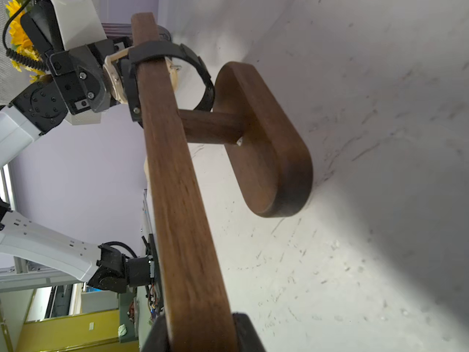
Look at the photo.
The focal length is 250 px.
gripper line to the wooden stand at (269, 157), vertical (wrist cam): 4 cm up.
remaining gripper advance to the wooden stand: 7 cm.
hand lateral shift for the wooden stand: 4 cm to the right.
